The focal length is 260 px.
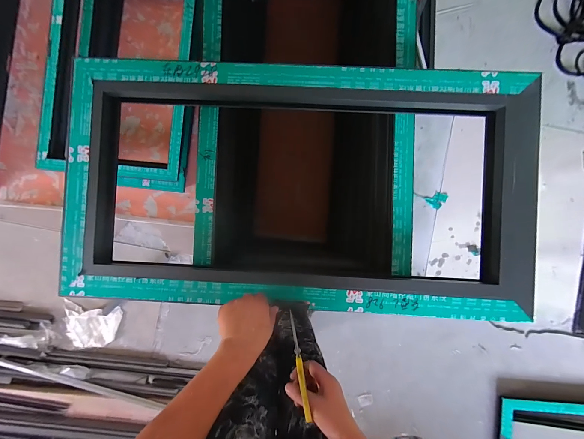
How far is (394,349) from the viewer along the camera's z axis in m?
1.246

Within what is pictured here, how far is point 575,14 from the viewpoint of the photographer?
1.220 m

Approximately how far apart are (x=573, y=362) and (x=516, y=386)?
289 mm

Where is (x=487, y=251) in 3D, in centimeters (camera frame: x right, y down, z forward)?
(40.2, 6.5, 53.3)

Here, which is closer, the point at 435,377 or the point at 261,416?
the point at 261,416

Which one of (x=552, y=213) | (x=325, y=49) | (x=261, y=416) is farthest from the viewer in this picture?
(x=552, y=213)

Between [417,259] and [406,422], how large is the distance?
779mm

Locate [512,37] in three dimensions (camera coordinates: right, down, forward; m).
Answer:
(1.059, -0.872, 1.242)

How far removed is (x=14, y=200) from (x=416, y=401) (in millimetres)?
2159

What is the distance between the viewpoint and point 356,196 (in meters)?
0.774

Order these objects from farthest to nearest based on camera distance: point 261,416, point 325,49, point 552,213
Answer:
1. point 552,213
2. point 325,49
3. point 261,416

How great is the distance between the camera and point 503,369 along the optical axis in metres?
1.244

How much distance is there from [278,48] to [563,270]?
1.721 meters

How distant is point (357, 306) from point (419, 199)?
0.959 metres

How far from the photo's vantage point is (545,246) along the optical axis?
4.201ft

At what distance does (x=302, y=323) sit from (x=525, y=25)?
5.720ft

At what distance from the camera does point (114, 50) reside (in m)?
1.223

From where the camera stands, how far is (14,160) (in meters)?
1.243

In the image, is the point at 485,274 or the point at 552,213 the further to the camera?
the point at 552,213

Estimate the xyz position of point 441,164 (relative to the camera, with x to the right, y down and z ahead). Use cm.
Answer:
(73.6, -27.1, 127.3)

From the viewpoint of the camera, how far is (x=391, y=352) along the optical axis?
1.243 meters

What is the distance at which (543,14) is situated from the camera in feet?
4.086

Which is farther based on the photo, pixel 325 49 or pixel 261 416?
pixel 325 49
